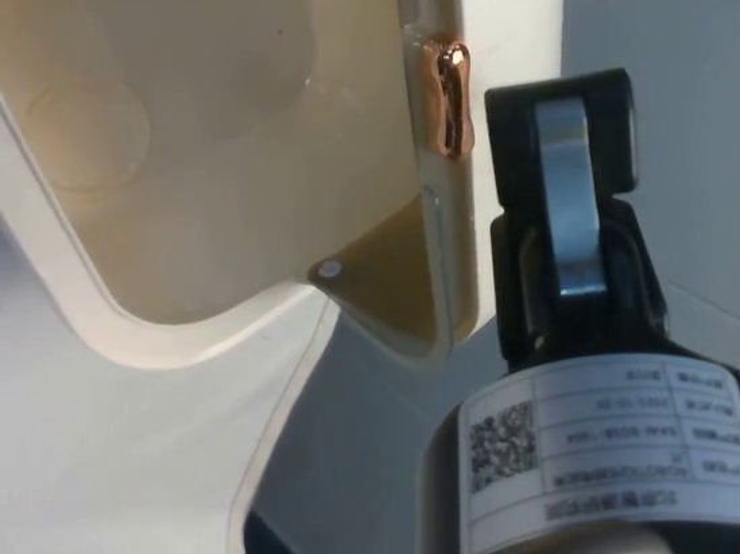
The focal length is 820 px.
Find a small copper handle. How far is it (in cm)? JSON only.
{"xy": [445, 54], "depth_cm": 25.4}
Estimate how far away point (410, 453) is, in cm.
145.0
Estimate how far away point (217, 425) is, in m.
0.65
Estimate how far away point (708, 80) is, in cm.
106.1
